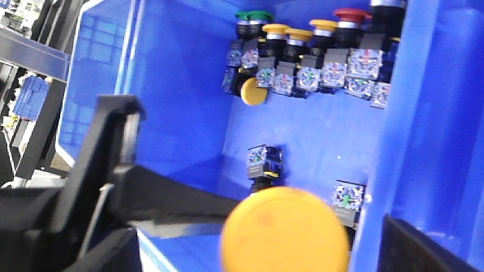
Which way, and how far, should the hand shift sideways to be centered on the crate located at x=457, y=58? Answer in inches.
right: 3 inches
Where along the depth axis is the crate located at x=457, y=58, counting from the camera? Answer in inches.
7 inches
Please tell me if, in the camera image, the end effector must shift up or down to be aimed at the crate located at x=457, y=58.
up
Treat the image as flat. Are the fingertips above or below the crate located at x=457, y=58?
below
